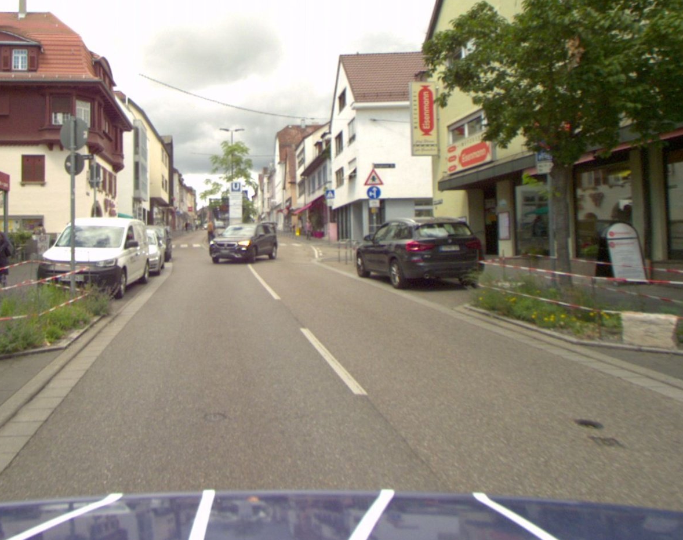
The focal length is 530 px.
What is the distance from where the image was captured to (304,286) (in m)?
15.0

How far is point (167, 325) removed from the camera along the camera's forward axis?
8.62m

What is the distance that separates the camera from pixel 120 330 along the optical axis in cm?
811

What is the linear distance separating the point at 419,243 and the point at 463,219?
8.82 metres

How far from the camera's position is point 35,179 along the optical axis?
84.2 feet

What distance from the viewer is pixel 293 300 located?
1208 cm

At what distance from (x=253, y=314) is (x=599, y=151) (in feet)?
20.1

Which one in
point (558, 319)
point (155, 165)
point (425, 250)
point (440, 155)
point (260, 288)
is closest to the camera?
point (558, 319)

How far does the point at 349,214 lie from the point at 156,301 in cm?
2748

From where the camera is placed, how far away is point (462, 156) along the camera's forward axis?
18676 mm

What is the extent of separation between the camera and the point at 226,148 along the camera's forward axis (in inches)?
1344

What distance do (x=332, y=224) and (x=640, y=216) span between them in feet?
110

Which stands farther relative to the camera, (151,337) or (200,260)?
(200,260)

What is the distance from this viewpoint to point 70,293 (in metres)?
8.27

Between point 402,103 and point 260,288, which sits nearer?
point 260,288

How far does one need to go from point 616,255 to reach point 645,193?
1.50 metres

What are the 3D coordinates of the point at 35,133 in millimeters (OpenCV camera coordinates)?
(-16628, -7366, 25336)

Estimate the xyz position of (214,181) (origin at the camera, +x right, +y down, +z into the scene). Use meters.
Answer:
(-8.35, -5.65, 32.90)

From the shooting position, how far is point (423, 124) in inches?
877

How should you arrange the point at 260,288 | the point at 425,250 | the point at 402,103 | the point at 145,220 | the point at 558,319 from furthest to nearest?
the point at 145,220, the point at 402,103, the point at 260,288, the point at 425,250, the point at 558,319

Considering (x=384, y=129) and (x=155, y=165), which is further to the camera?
(x=155, y=165)

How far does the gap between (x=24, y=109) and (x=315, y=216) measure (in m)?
27.5

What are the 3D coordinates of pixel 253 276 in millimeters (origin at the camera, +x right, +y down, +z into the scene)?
(-3047, 232, 17440)
